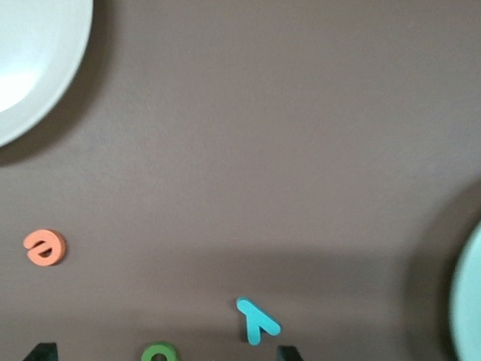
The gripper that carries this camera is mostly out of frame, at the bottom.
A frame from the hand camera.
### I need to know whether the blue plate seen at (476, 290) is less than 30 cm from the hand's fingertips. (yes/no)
Yes.

